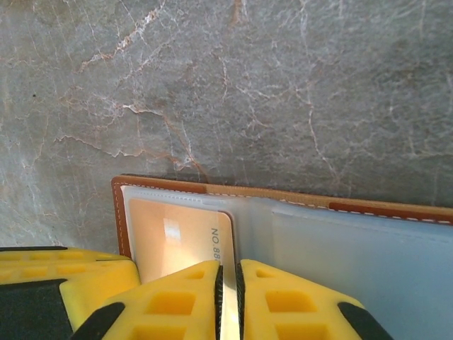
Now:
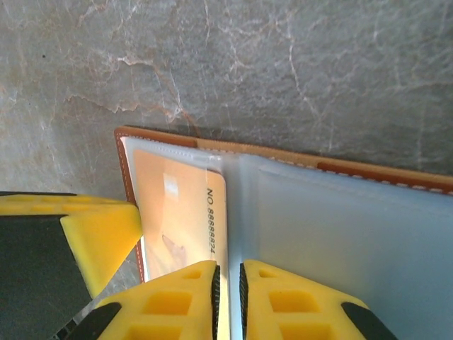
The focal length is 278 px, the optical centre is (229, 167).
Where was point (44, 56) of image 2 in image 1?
[34, 95]
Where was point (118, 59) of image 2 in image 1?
[123, 106]
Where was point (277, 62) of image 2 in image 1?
[296, 124]
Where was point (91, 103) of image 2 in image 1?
[87, 146]
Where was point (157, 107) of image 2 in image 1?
[165, 155]
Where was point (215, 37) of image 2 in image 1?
[233, 96]
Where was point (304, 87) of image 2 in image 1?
[323, 148]
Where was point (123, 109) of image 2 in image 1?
[125, 154]
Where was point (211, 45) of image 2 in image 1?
[228, 103]
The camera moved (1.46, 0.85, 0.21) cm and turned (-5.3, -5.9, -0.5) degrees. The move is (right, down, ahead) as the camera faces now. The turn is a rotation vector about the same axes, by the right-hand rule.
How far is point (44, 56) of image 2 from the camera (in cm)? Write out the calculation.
In image 1: (34, 95)
Lens distortion: small
Without the rotation = (34, 95) rotated by (5.3, 5.9, 0.5) degrees = (70, 71)
Disparity in x = 70 − 44 = 26 px
Pixels from centre = 70 − 229 = -159 px
Depth = (focal length × move right − pixels from centre × move ahead) ÷ disparity = (278 × 1.46 − (-159) × 0.21) ÷ 26 = (405.88 − (-33.39)) ÷ 26 = 439.27 ÷ 26 = 16.9 cm
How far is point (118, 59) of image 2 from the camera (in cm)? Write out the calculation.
In image 1: (123, 106)
Lens distortion: small
Without the rotation = (123, 106) rotated by (5.3, 5.9, 0.5) degrees = (153, 80)
Disparity in x = 153 − 118 = 35 px
Pixels from centre = 153 − 229 = -76 px
Depth = (focal length × move right − pixels from centre × move ahead) ÷ disparity = (278 × 1.46 − (-76) × 0.21) ÷ 35 = (405.88 − (-15.96)) ÷ 35 = 421.84 ÷ 35 = 12.1 cm
